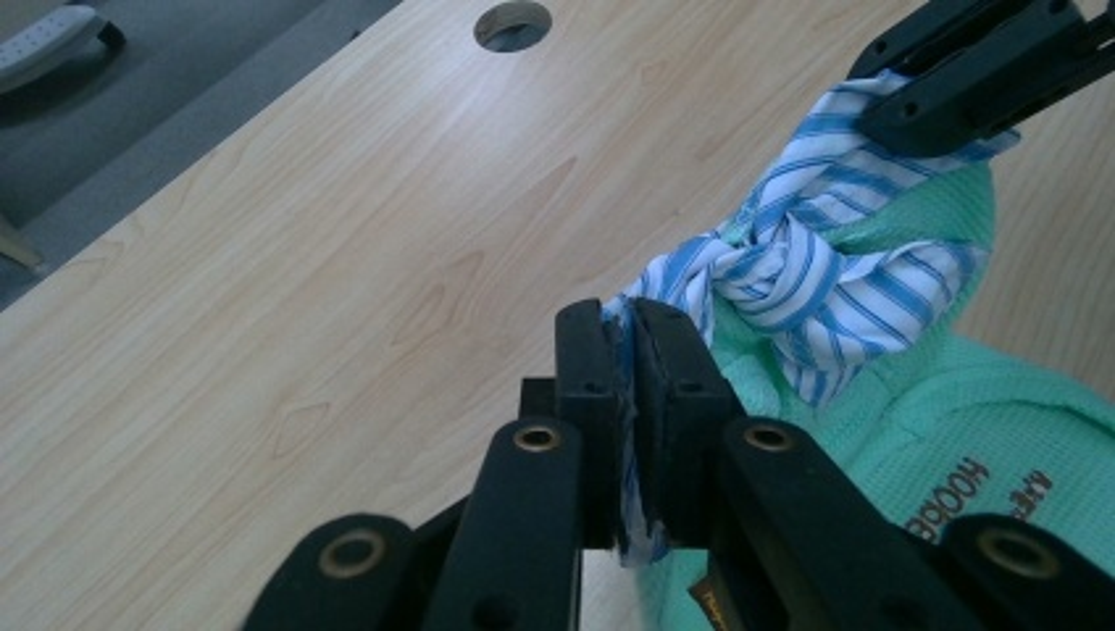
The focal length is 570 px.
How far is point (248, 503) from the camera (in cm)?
23.7
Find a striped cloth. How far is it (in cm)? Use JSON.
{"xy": [842, 308], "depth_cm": 11.7}
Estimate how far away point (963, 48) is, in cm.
10.5
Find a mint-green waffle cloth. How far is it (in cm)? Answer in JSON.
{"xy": [961, 432], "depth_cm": 20.0}
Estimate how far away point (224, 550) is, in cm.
22.9
